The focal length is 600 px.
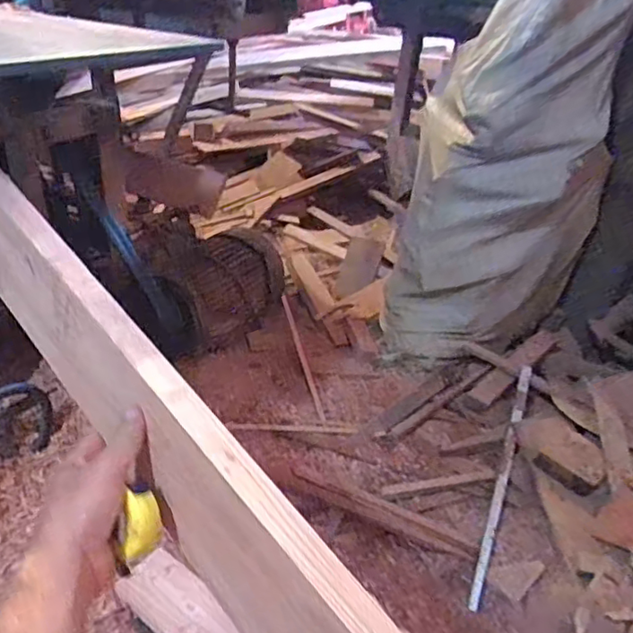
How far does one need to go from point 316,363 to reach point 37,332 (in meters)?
0.92

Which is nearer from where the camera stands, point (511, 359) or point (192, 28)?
point (192, 28)

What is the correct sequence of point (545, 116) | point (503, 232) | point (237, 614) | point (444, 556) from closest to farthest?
point (237, 614), point (444, 556), point (545, 116), point (503, 232)

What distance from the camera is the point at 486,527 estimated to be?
105.0cm

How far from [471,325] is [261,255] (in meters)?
0.49

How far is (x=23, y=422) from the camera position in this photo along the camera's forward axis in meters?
1.14

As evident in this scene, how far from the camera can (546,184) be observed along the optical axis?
120.3 centimetres

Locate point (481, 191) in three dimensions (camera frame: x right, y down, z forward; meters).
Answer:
(0.320, -0.243, 1.232)

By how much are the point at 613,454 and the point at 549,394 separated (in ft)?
0.62

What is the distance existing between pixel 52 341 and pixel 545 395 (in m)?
1.03

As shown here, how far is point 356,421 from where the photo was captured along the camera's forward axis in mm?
1231

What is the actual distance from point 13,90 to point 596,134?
102.4 centimetres

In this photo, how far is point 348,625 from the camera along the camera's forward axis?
0.33m

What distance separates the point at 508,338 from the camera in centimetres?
136.8

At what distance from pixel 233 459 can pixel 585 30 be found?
39.83 inches

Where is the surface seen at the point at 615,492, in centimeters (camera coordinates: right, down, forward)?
(49.6, 29.7, 103.8)

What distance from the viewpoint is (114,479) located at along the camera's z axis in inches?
16.64

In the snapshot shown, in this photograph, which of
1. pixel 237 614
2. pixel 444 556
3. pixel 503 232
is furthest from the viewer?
pixel 503 232

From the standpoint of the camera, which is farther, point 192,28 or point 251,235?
point 251,235

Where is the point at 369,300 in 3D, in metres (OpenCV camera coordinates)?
(0.125, -0.035, 1.464)

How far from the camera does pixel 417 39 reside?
6.125 feet

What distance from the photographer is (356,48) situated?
2.57 metres

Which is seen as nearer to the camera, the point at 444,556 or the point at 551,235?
the point at 444,556
